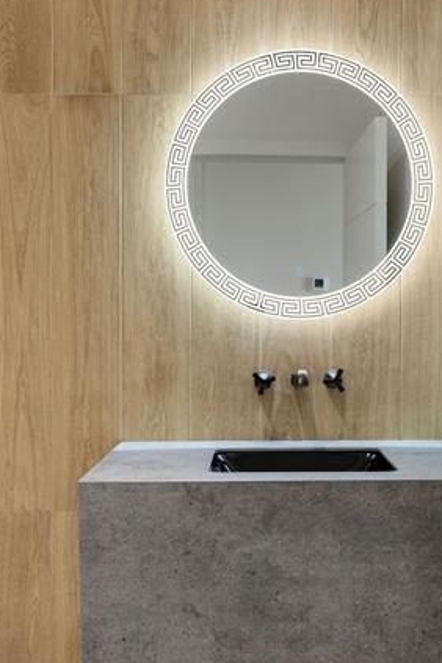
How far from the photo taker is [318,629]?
1763mm

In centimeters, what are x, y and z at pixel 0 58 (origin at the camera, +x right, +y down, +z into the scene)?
(-64, -79, 232)

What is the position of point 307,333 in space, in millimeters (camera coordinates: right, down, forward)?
(252, 4, 2300)

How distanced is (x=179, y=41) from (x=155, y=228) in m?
0.54

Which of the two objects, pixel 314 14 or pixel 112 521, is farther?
pixel 314 14

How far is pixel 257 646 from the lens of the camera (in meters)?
1.77

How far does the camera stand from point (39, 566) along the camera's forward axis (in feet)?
7.70

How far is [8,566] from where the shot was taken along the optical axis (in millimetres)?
2353

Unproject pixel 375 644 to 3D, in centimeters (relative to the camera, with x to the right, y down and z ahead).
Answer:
(34, 68, 175)

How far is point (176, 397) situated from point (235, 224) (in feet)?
1.72

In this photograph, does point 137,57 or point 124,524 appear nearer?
point 124,524

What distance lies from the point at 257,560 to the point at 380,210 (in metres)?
1.05

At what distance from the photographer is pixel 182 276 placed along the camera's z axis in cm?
231

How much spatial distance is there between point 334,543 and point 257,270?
2.76 ft

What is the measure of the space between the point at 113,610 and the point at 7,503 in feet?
2.25

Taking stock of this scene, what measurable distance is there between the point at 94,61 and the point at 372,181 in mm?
872

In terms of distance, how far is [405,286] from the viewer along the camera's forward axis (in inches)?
90.0

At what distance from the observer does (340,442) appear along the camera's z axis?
2.29 m

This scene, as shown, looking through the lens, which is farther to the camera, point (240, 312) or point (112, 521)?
point (240, 312)

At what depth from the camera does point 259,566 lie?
5.81 feet

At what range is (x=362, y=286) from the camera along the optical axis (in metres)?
2.27
